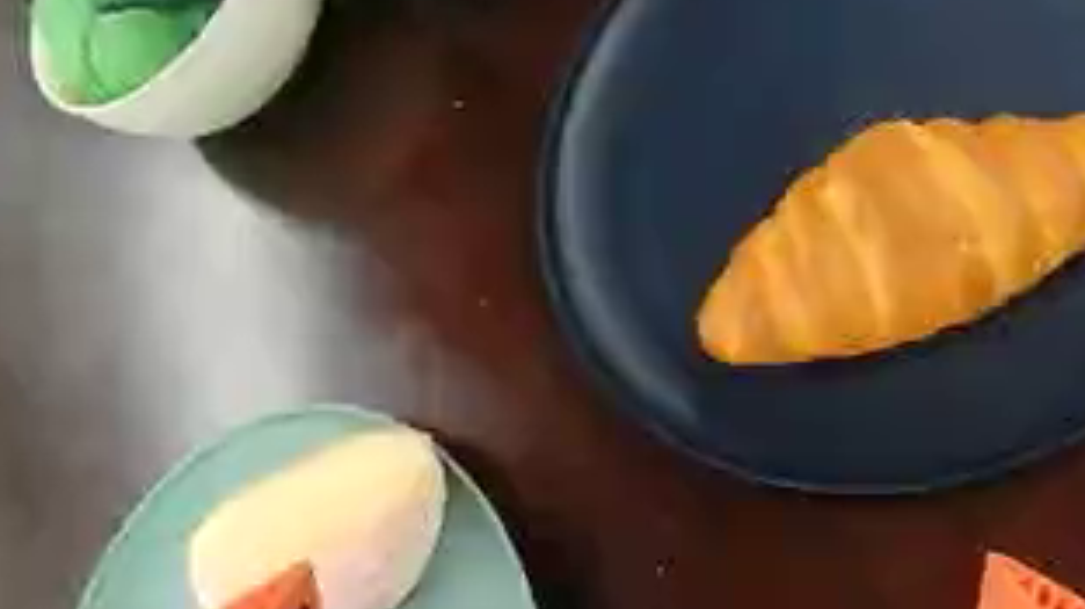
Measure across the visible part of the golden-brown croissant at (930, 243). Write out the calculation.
Physical size ≈ 6.5 cm
Edges: (900, 120), (952, 329)
Size in pixels = √((952 − 900)² + (329 − 120)²) = 215 px
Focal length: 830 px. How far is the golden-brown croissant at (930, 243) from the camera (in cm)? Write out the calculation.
Depth = focal length × physical size ÷ size in pixels = 830 × 6.5 ÷ 215 = 25.1 cm
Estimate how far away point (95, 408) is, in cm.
43.1
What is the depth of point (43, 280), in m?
0.475
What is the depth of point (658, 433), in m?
0.287
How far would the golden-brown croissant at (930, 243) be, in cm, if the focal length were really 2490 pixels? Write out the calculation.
Depth = focal length × physical size ÷ size in pixels = 2490 × 6.5 ÷ 215 = 75.3 cm
